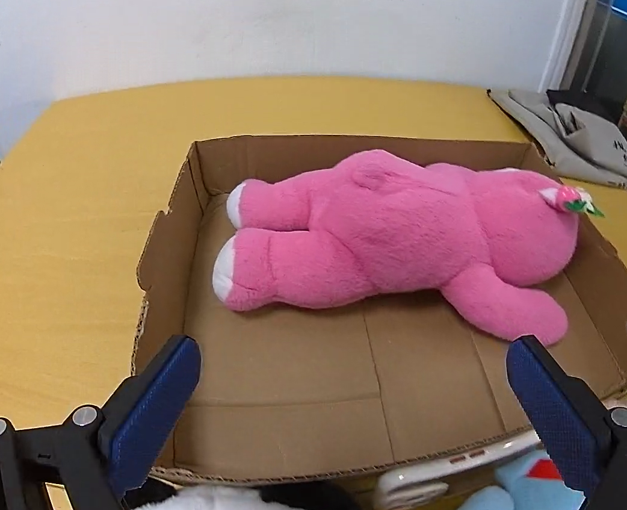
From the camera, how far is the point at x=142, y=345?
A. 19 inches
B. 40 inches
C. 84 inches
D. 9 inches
D.
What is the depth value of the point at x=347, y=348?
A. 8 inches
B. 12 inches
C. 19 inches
B.
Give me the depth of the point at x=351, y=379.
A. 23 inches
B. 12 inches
B.
